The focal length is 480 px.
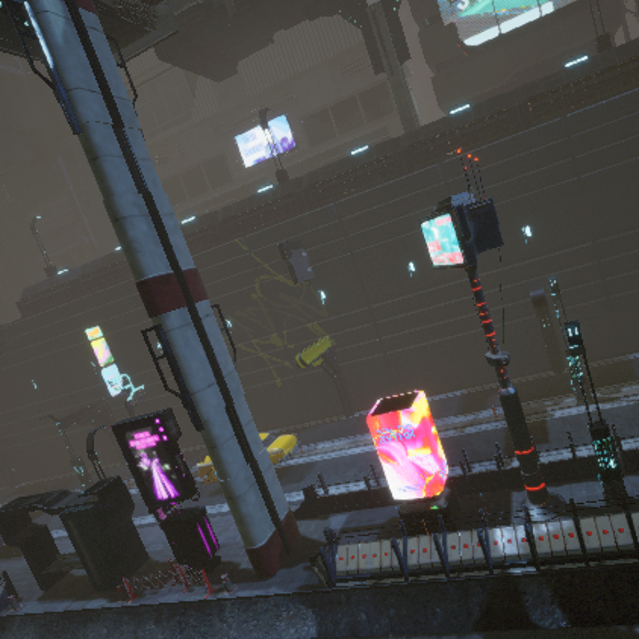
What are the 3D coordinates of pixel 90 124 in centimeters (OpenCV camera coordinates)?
(-620, -536, 1441)

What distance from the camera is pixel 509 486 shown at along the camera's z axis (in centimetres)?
1544

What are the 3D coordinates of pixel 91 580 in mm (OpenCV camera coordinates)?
(-8468, 9928, 19421)

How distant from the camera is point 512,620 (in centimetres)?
1145

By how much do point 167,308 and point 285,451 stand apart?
10.8m

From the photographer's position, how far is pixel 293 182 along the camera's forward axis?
92.5ft

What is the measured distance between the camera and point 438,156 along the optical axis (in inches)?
962

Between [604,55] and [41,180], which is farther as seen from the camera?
[41,180]

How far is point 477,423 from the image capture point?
21.2 m

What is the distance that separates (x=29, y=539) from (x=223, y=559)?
8704mm

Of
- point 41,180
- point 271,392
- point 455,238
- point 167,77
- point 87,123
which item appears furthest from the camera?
point 41,180

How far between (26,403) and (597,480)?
133 feet

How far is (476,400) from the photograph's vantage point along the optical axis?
78.5 feet

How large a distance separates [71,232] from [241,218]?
3141cm

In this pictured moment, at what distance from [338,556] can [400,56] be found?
25.3 meters

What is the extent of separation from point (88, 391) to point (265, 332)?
1521 centimetres

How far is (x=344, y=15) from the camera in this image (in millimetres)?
27735

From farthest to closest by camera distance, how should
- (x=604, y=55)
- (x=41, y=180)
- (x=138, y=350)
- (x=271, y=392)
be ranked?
(x=41, y=180)
(x=138, y=350)
(x=271, y=392)
(x=604, y=55)

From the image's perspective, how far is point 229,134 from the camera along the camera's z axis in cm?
4447

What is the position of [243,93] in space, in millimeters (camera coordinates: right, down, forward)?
(-6232, -19417, 43184)

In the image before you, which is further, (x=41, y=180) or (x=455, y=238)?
(x=41, y=180)

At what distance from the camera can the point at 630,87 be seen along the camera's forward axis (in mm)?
20749
